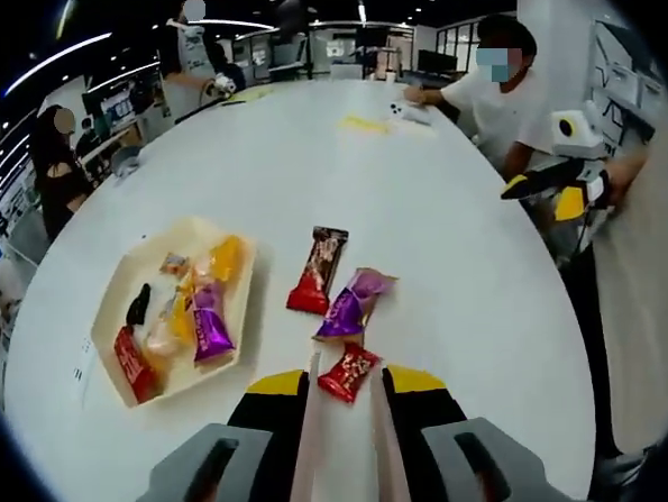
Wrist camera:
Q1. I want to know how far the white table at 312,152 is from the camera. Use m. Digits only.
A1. 0.421

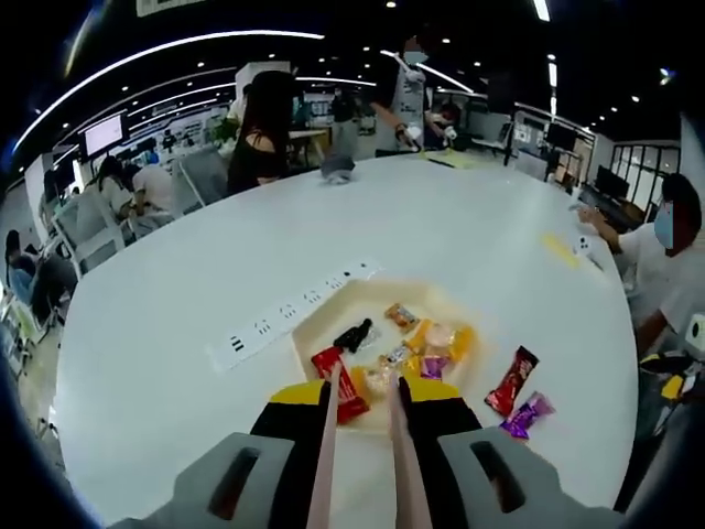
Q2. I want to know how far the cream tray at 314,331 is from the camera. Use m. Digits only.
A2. 0.263

